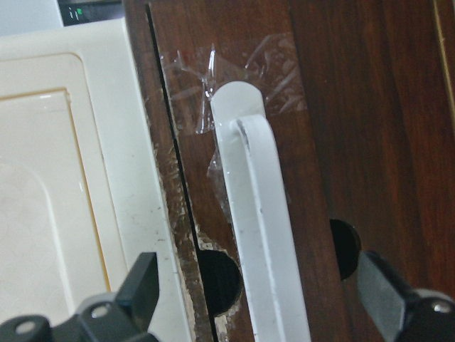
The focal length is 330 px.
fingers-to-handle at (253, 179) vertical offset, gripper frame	up: 3.5 cm
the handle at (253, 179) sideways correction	left: 0.2 cm
